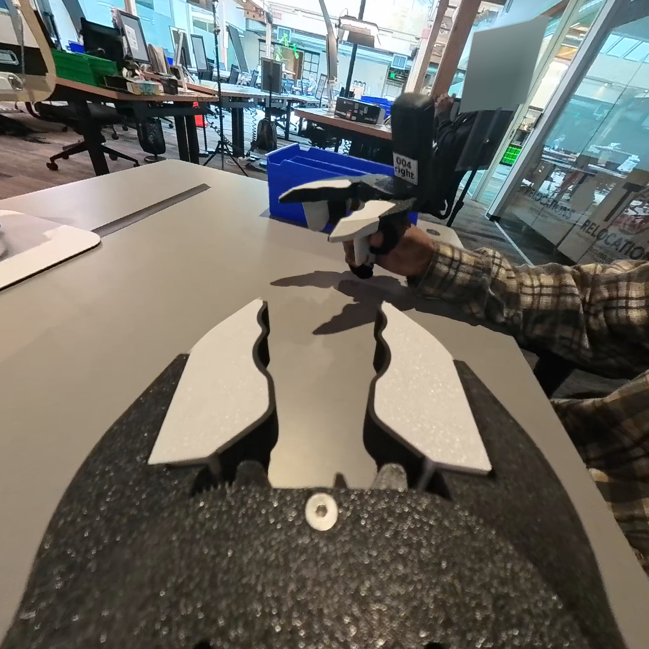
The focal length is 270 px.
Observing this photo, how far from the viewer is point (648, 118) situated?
211.6cm

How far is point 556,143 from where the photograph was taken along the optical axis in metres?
3.033

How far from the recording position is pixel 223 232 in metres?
0.453

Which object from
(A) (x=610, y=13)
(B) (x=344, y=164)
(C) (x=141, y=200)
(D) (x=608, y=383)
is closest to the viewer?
(C) (x=141, y=200)

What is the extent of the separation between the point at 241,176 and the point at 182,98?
6.890ft

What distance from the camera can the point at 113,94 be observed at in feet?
5.374

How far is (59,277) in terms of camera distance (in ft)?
0.979

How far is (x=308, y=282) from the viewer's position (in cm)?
38.4

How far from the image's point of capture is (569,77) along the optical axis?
2.856m

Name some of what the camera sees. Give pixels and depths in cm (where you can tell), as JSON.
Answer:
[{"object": "grey table", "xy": [158, 316], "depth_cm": 28.2}, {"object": "blue bin", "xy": [309, 175]}]

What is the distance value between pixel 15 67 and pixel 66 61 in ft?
7.431

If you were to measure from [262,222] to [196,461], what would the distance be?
513mm

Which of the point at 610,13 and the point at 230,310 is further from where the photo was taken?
the point at 610,13

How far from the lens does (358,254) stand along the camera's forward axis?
0.963ft

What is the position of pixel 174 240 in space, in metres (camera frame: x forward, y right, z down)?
(0.403, -0.222, -0.124)

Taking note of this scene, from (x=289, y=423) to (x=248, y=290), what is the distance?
0.187 metres

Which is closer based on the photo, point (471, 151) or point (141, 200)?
point (141, 200)

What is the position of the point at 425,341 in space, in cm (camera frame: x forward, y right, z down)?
(10.0, 3.7, 0.6)
